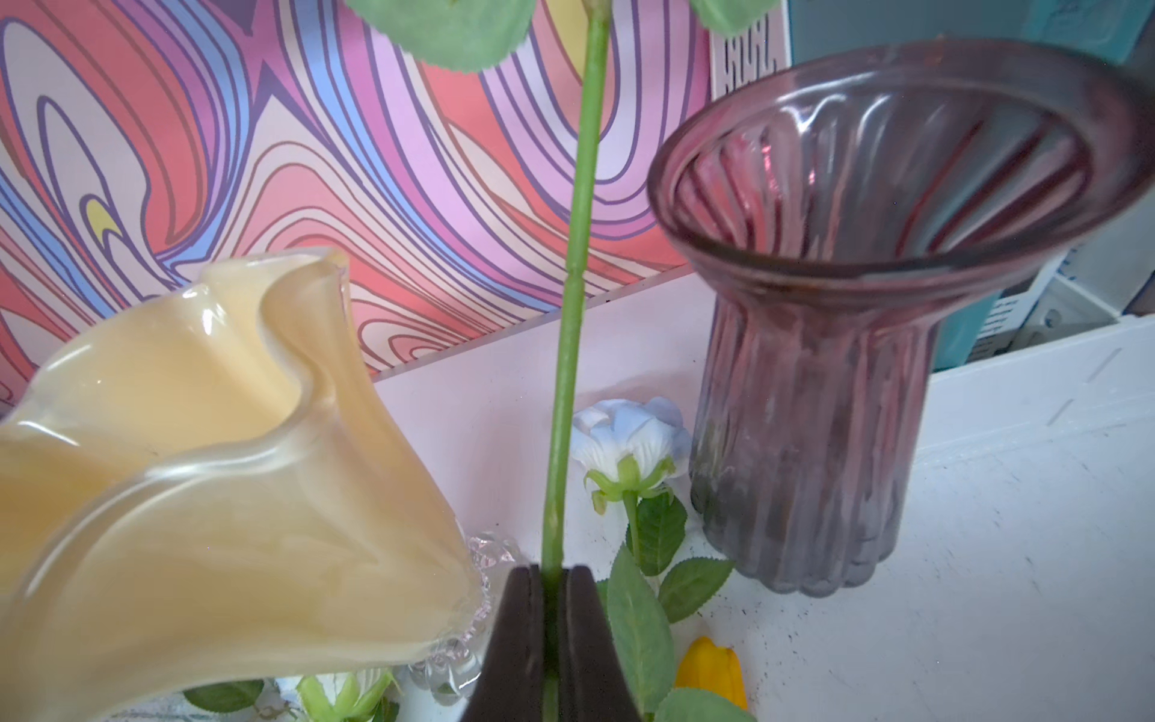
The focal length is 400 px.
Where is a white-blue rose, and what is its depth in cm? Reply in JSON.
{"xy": [631, 440], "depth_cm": 25.4}
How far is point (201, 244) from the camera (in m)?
0.392
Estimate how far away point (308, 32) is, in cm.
30.0
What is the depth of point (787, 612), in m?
0.220
